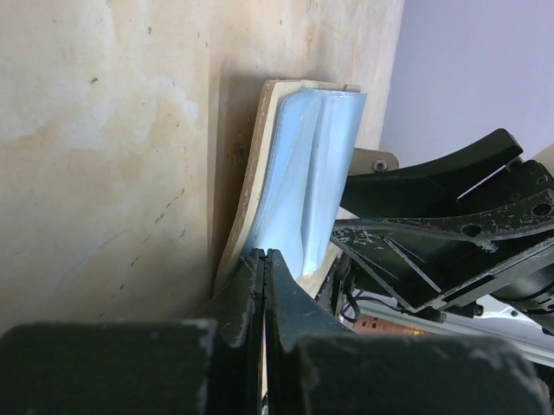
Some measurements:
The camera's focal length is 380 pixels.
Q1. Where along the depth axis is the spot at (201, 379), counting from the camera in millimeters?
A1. 30 millimeters

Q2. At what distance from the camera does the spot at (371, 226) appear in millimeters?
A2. 218 millimeters

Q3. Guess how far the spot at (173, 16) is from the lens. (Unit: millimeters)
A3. 79 millimeters

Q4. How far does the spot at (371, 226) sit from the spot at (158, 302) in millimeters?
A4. 149 millimeters

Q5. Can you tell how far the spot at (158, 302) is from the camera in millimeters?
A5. 97 millimeters

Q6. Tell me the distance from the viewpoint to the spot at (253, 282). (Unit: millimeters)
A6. 104 millimeters

